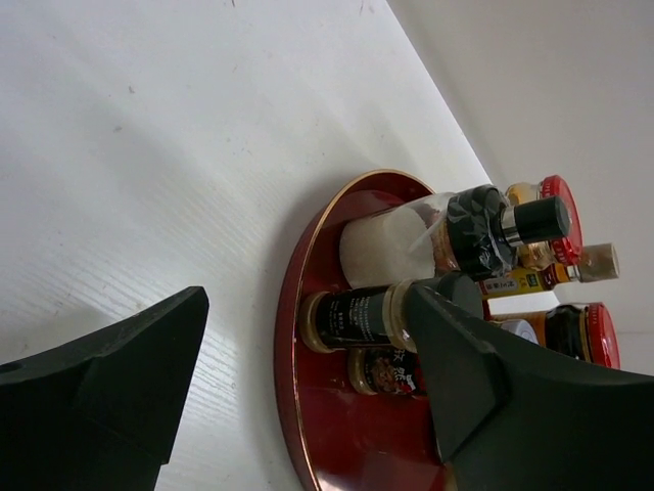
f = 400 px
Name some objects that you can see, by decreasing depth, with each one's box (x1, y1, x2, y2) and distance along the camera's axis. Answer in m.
small sauce bottle: [493, 303, 620, 368]; 0.305 m
small sauce bottle: [478, 243, 619, 300]; 0.298 m
small sauce bottle: [348, 319, 538, 397]; 0.267 m
red round tray: [274, 170, 445, 491]; 0.263 m
small sauce bottle: [506, 175, 582, 270]; 0.262 m
white salt container: [339, 193, 453, 288]; 0.261 m
small sauce bottle: [339, 185, 569, 288]; 0.226 m
small sauce bottle: [298, 272, 483, 353]; 0.219 m

